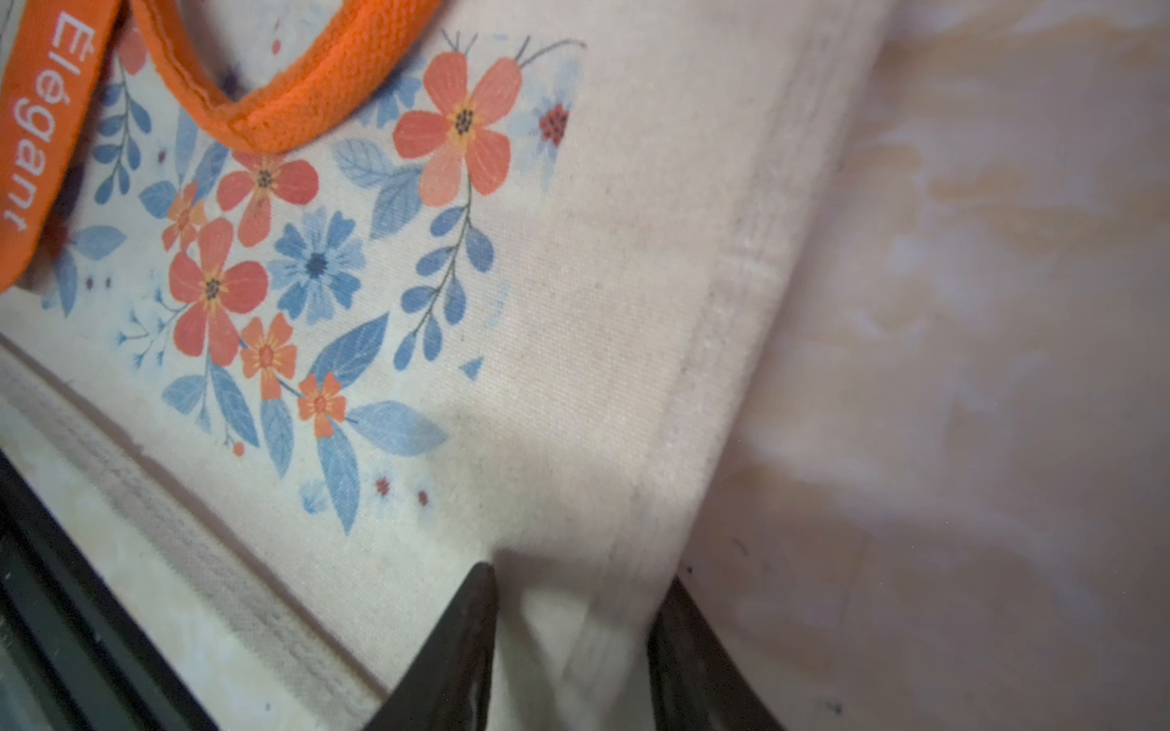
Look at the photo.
### camera frame is x right, y down, z forward. where is the leaf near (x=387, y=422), in millimeters?
(-50, 18, 111)

